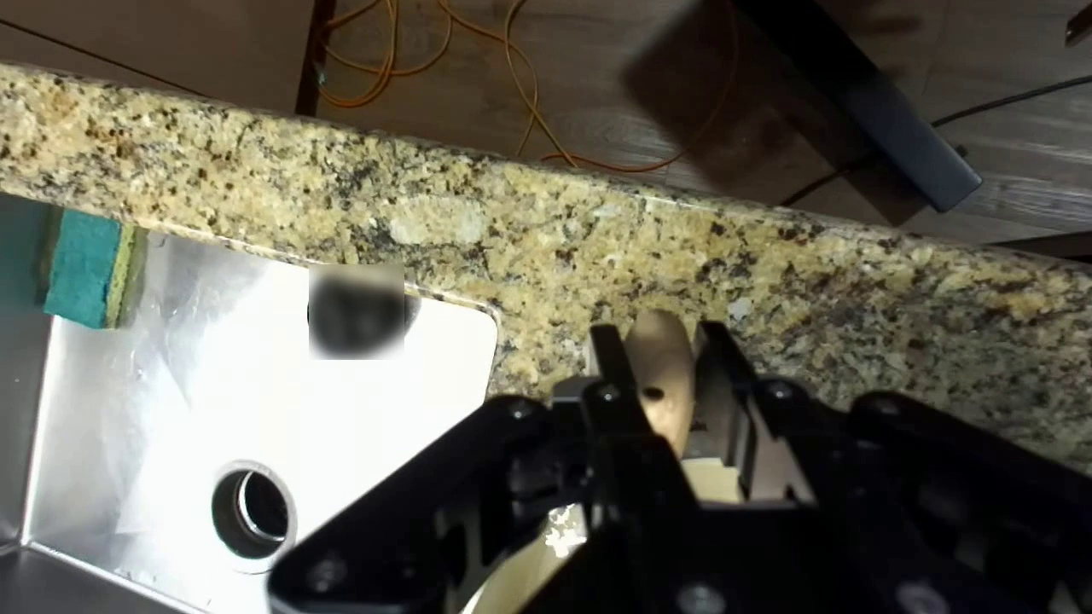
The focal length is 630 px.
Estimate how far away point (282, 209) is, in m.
0.405
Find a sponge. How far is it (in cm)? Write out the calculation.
Pixel: (96, 241)
Opposite edges: (51, 261), (128, 280)
Span in pixels = √((128 - 51)² + (280 - 261)²) = 79 px
Physical span ≈ 7.7 cm
Depth = focal length × physical span / span in pixels = 630 × 7.7 / 79 = 61.4 cm
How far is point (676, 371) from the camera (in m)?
0.165
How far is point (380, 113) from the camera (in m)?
1.319
